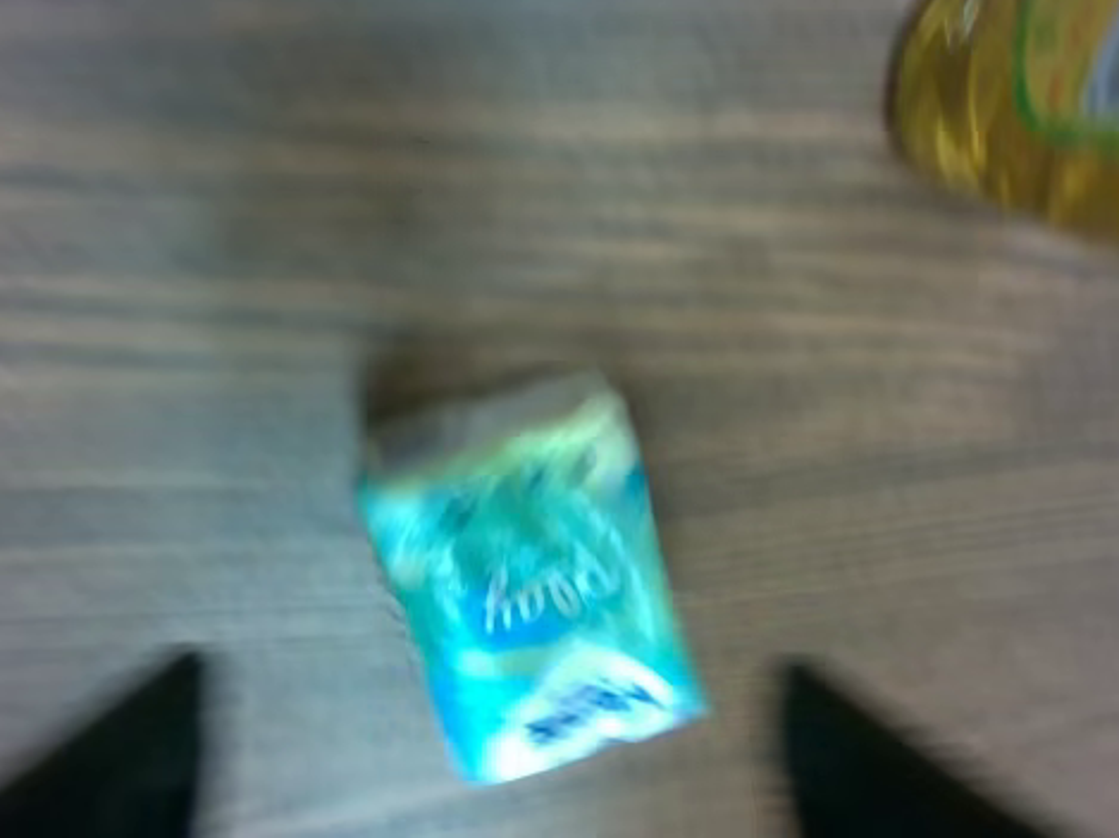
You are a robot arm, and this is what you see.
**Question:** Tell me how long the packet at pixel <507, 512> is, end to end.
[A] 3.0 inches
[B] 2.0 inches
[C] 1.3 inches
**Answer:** [A] 3.0 inches

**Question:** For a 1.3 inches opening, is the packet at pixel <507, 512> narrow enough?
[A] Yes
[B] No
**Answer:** [B] No

